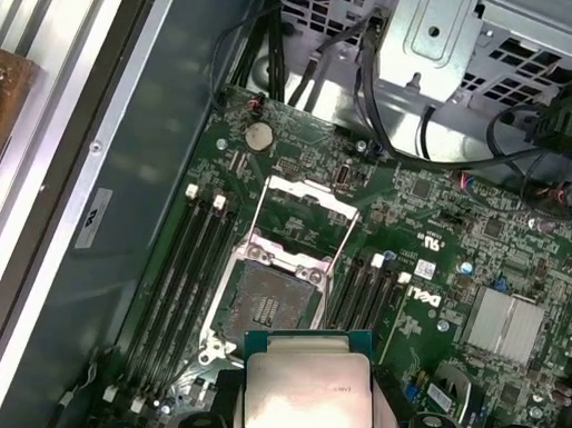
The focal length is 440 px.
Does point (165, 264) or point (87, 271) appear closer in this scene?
point (87, 271)

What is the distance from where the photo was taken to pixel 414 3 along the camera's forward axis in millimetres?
243

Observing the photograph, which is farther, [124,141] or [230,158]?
[230,158]

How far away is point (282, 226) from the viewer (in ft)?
1.04

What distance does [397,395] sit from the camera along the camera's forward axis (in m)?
0.13

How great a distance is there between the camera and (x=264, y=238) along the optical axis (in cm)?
31.5

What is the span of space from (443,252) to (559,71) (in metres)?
0.14

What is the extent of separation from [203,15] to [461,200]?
0.21 metres

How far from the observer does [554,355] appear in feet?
1.03

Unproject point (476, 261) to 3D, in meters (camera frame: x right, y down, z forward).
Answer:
(0.137, 0.034, 0.317)

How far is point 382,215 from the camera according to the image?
31.5 centimetres

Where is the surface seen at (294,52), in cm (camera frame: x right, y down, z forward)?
(0.6, -12.6, 34.3)

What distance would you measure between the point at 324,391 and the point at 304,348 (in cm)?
1.7

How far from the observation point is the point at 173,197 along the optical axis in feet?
1.03

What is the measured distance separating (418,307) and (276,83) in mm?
195

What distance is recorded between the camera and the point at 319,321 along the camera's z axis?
0.31 m

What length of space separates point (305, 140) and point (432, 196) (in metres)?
0.10

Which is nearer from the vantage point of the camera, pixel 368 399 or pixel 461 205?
pixel 368 399

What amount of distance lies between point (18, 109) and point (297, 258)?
245mm

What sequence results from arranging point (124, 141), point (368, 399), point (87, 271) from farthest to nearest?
point (87, 271), point (124, 141), point (368, 399)

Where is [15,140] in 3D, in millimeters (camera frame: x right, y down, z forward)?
(-211, -57, 340)

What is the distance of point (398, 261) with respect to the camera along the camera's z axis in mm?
316

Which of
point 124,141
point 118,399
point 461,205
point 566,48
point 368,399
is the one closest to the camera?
point 368,399
